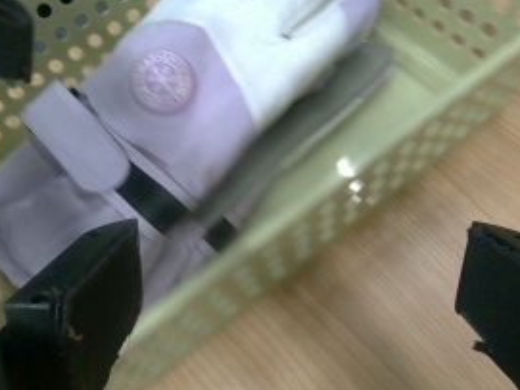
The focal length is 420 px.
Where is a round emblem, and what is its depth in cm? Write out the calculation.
Pixel: (162, 70)
Edges: (162, 50), (162, 112)
Size in pixels = 112 - 50 = 62 px
Real size ≈ 2.9 cm
Distance from the camera = focal length × real size / size in pixels = 420 × 2.9 / 62 = 19.6 cm
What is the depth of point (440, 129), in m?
0.187
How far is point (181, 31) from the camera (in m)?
0.195
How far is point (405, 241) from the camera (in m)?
0.219
